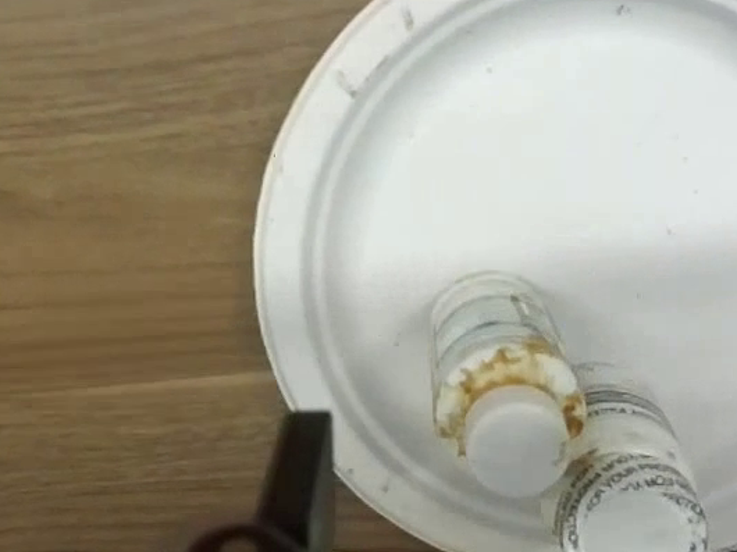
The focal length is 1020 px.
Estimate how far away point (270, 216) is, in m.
0.314
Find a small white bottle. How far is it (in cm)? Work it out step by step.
Position in the image: (505, 383)
Endpoints: (434, 387), (576, 383)
Size in the image = √((576 - 434)² + (387 - 383)²) = 142 px
Physical size ≈ 3.7 cm
Depth = focal length × physical size / size in the image = 1020 × 3.7 / 142 = 26.6 cm
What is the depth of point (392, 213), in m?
0.332
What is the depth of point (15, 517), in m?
0.368
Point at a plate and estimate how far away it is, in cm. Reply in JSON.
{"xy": [616, 111], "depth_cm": 32.2}
